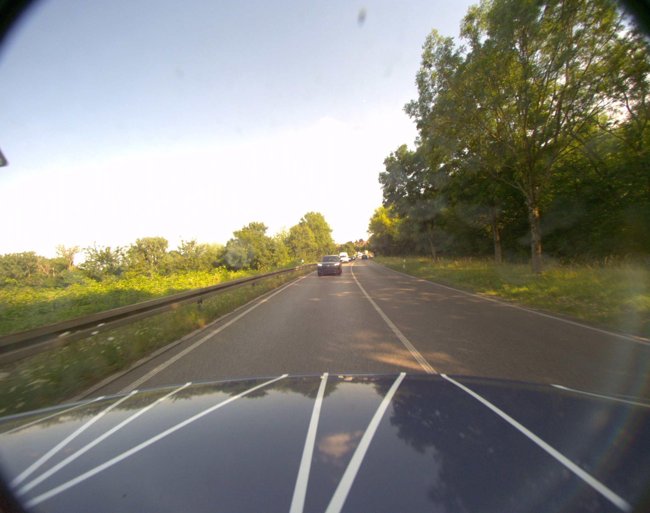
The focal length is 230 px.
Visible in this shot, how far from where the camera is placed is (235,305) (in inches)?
292

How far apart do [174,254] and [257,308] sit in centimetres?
3215

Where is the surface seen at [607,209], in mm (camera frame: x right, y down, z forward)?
(20295, -3570, 16475)

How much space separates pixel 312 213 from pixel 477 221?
4499cm

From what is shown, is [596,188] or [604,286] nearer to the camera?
[604,286]

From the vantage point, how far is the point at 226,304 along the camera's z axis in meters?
7.44

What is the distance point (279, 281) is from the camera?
13.1 metres

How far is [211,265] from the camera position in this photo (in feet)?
125

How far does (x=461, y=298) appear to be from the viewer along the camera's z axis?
865 centimetres

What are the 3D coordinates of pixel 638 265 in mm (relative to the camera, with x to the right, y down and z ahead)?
(19525, 376, 14273)

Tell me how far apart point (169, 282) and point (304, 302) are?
30.3ft

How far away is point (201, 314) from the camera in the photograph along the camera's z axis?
5.96 metres

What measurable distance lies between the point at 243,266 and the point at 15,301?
2280cm

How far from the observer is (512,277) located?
1225 centimetres

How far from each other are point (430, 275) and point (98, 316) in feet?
57.5

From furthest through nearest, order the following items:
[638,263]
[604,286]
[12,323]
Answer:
[638,263], [604,286], [12,323]

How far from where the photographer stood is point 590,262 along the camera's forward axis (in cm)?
1670

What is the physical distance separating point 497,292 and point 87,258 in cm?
3092

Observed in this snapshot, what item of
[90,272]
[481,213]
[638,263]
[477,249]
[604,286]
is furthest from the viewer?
[477,249]

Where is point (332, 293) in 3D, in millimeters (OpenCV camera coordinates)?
(273, 1530, 10134)

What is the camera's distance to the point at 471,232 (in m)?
28.9

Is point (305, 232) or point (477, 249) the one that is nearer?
point (477, 249)

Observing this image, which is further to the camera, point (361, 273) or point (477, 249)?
point (477, 249)
